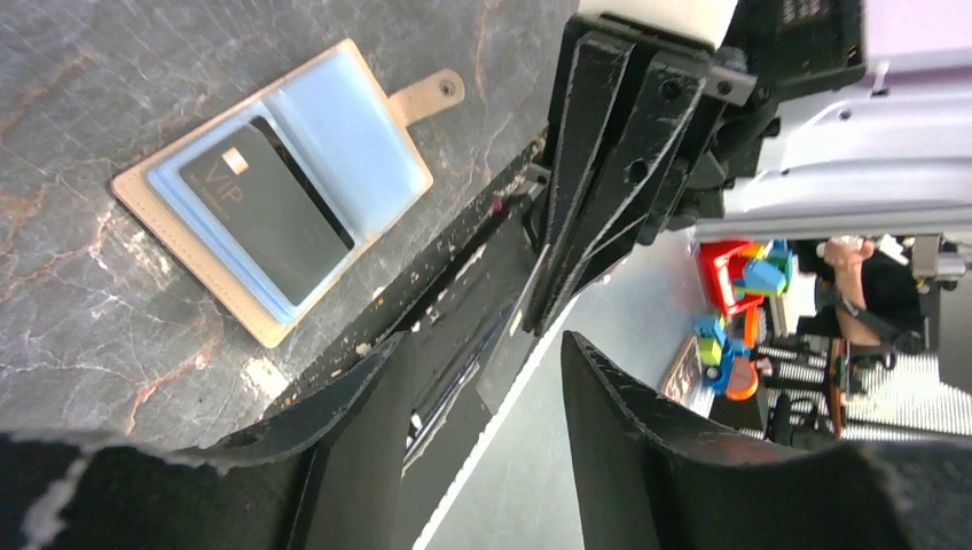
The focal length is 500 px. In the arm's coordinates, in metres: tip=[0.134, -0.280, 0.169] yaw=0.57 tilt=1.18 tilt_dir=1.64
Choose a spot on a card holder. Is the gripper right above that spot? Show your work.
Card holder: at (298, 174)
Where the gripper would land: (254, 327)
Offset right in the image: about 0.019 m
Offset up in the image: about 0.082 m
Image right, in the arm's axes = (cos(yaw), sin(yaw)) = (cos(0.57), sin(0.57)) = (0.842, 0.540)
Image up, in the arm's axes = (-sin(yaw), cos(yaw)) = (-0.540, 0.842)
Move = offset right * image right + offset up * image up = 0.019 * (0.842, 0.540) + 0.082 * (-0.540, 0.842) = (-0.028, 0.079) m
Goal = tip + move = (0.134, -0.280) + (-0.028, 0.079) = (0.106, -0.201) m
Distance to move = sqrt((-0.028)^2 + 0.079^2) = 0.084 m
Lined up (within 0.02 m)? 0.084 >= 0.02, so no
